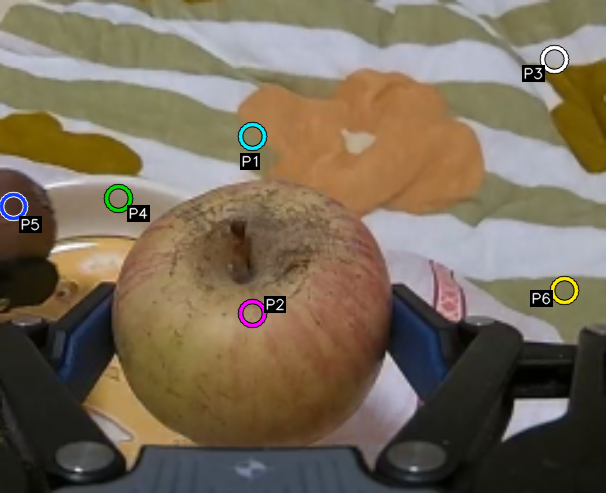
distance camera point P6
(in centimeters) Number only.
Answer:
48.3
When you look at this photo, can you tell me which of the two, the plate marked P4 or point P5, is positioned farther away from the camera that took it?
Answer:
plate marked P4
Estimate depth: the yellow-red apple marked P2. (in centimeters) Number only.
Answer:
10.8
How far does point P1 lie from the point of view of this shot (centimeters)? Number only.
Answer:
61.4
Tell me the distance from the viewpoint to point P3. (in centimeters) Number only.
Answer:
75.9
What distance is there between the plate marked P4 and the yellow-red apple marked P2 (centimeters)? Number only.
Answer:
18.8
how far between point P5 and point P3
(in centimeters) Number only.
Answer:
79.3
